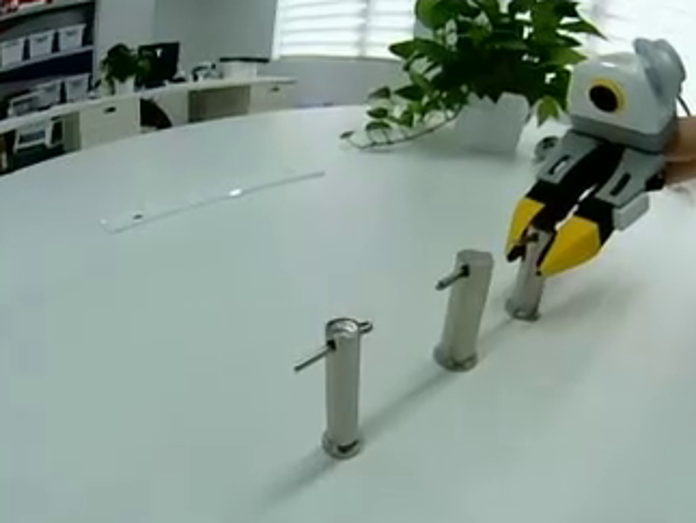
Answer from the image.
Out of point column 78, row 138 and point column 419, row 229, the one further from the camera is point column 78, row 138.
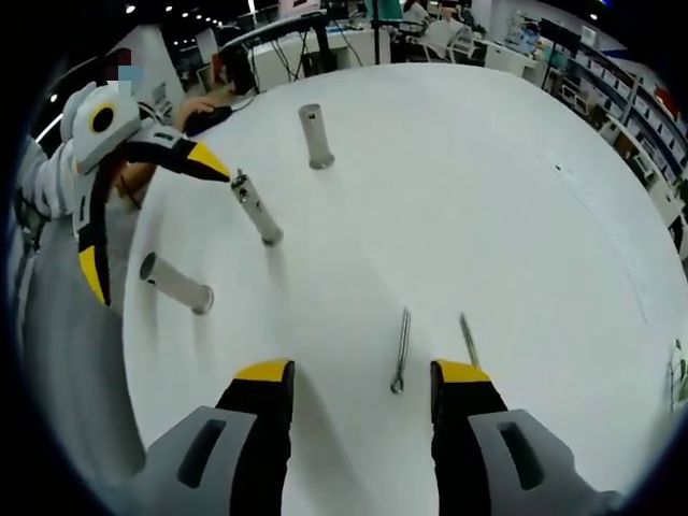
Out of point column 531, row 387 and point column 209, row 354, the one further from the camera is point column 209, row 354.
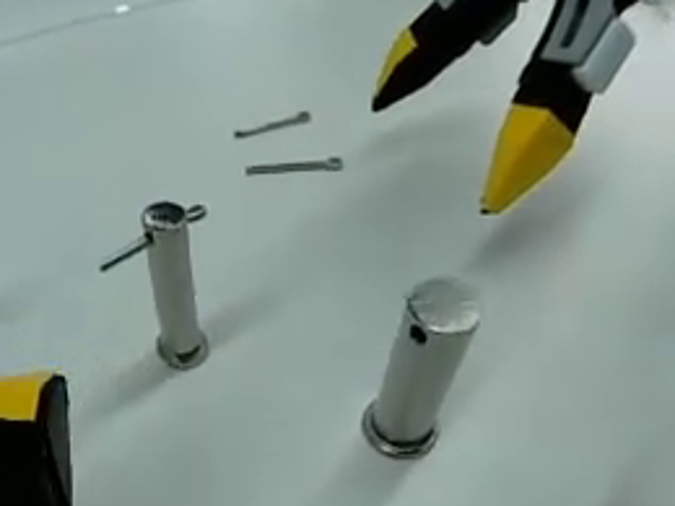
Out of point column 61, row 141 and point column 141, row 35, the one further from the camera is point column 141, row 35.
